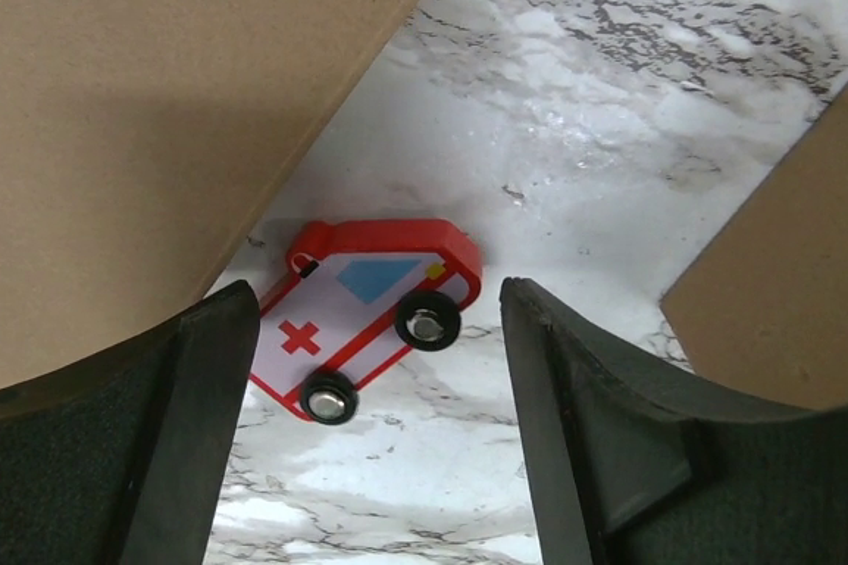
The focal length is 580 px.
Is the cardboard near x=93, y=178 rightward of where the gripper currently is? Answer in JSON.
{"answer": false}
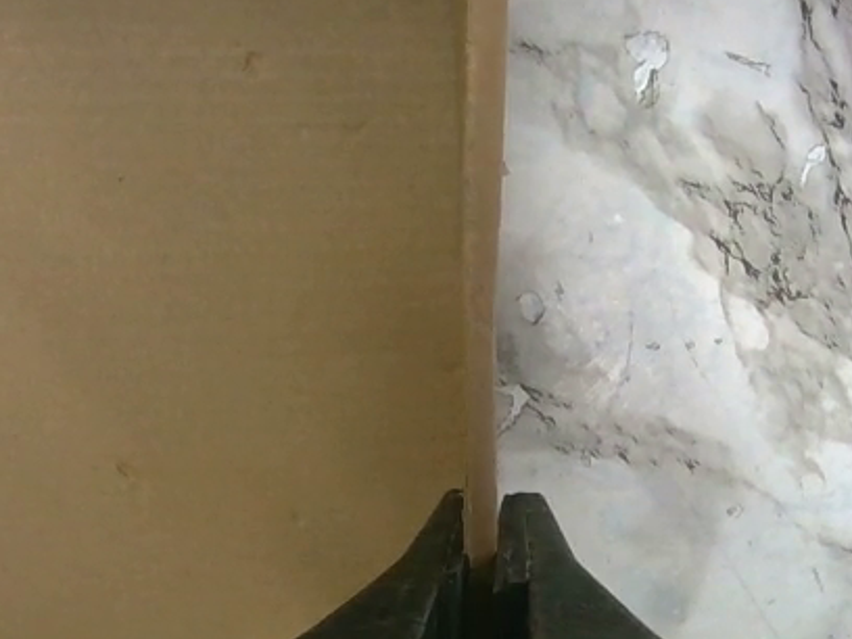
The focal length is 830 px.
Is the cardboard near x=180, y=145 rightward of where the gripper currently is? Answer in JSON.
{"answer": false}
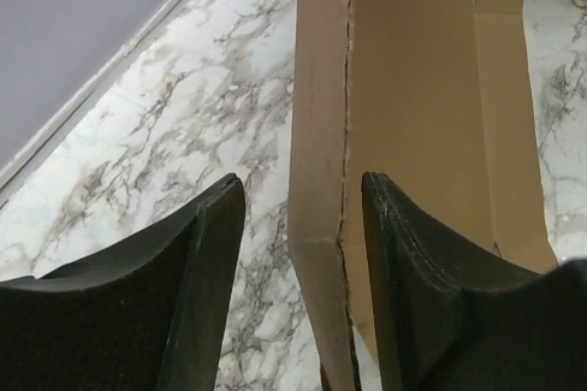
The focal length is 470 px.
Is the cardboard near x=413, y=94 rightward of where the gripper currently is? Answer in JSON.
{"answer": true}
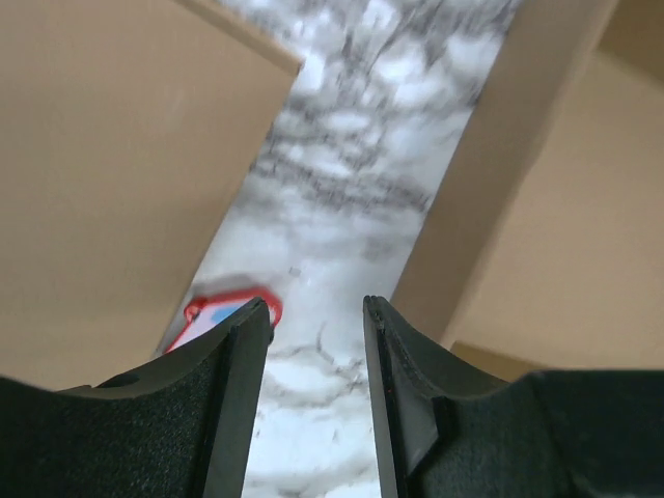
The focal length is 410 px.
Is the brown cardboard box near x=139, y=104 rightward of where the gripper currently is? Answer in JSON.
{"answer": false}
